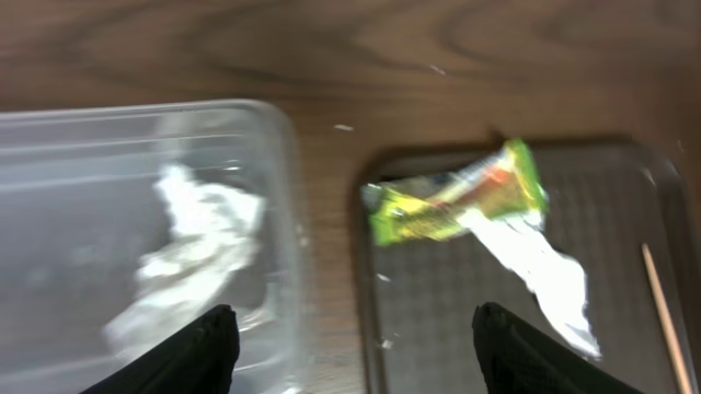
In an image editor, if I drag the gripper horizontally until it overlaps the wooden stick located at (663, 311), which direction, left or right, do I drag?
Right.
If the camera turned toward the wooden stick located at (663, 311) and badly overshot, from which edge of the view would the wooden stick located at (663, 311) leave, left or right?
Left.
